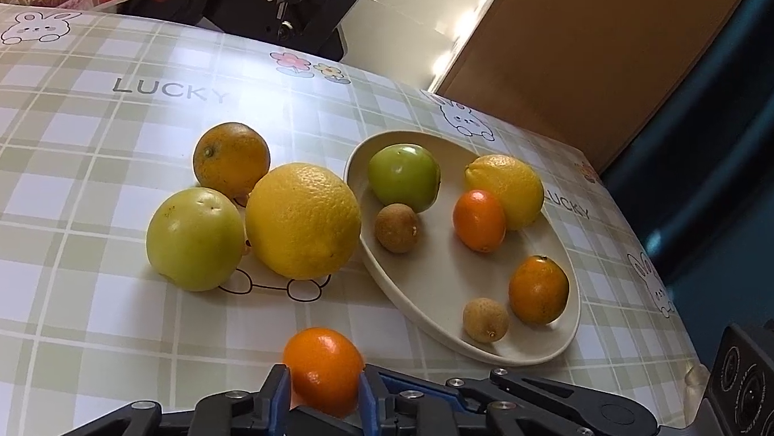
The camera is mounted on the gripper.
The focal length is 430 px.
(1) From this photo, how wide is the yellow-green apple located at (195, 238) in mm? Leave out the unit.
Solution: 42
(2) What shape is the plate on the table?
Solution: The plate is round with a raised rim.
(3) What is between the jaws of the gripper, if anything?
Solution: A small, round orange fruit is between the gripper's jaws.
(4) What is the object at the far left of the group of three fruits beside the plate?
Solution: A green apple
